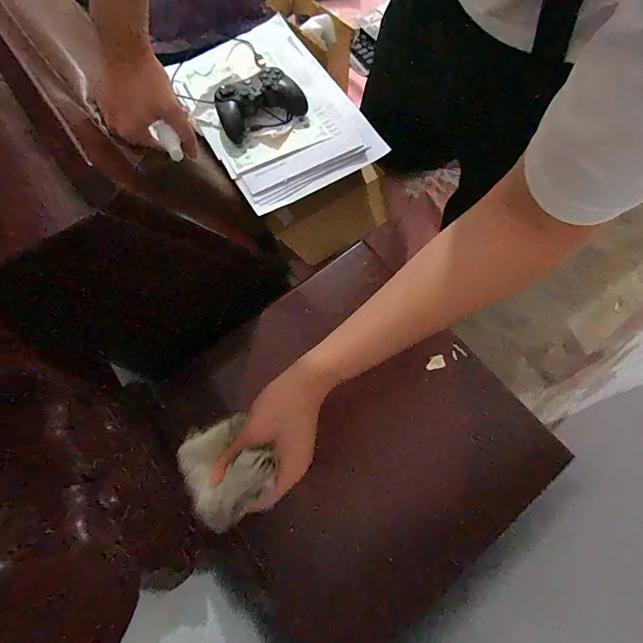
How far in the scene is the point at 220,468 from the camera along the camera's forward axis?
1.101 ft

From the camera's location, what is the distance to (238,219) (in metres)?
0.671

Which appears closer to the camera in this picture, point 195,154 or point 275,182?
point 195,154

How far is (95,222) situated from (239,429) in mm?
421

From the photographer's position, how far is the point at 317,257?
28.12 inches

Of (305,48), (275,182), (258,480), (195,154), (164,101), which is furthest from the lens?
(305,48)

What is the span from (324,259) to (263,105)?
0.282 metres

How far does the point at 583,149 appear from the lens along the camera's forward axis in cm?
22.0

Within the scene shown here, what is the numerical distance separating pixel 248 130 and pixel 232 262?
8.86 inches

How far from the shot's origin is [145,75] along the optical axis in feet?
1.311

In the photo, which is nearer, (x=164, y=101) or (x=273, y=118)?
(x=164, y=101)

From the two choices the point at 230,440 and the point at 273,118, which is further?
the point at 273,118

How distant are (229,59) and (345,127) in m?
0.277

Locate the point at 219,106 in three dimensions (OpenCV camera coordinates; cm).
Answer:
(-16.7, -35.3, 59.4)

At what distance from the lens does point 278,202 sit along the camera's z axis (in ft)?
1.919

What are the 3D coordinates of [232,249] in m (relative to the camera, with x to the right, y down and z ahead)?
(-0.164, -0.133, 0.666)

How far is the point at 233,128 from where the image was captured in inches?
23.87

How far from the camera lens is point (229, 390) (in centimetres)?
62.4

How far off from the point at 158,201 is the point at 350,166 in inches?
12.86

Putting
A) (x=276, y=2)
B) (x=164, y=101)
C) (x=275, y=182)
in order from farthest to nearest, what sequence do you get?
(x=276, y=2)
(x=275, y=182)
(x=164, y=101)

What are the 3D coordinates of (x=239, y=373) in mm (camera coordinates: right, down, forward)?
(-146, 92, 641)

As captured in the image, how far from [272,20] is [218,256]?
0.484 m

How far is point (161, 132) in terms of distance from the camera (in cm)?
42.2
